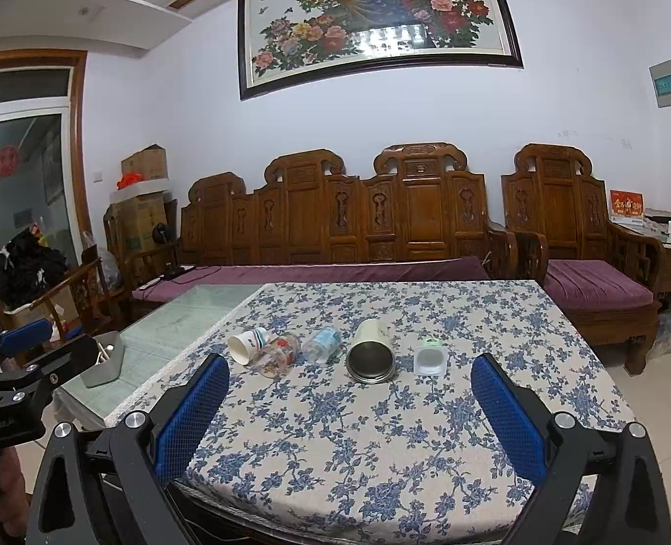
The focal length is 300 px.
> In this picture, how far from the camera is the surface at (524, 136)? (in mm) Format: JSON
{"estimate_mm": 1329}
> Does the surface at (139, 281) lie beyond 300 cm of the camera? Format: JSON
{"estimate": false}
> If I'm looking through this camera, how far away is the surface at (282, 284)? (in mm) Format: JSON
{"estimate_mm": 1120}
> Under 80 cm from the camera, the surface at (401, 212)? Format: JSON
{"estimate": false}
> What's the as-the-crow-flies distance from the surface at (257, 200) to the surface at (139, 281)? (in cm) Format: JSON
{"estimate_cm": 98.4}
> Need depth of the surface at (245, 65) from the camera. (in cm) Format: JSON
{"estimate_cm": 167.0}
